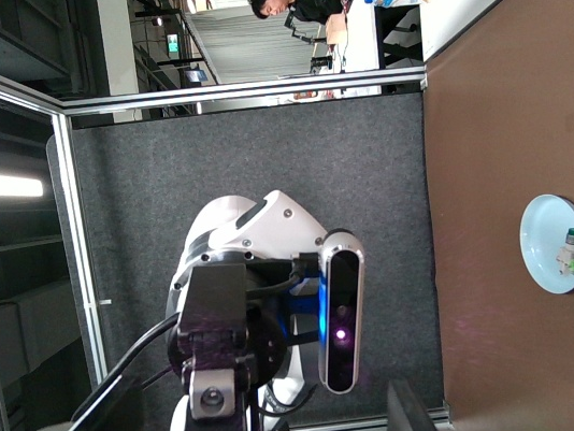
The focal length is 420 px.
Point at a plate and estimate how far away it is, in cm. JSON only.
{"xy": [549, 215], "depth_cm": 77.4}
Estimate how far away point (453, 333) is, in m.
1.34
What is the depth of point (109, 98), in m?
1.31
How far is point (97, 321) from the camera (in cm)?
137.6
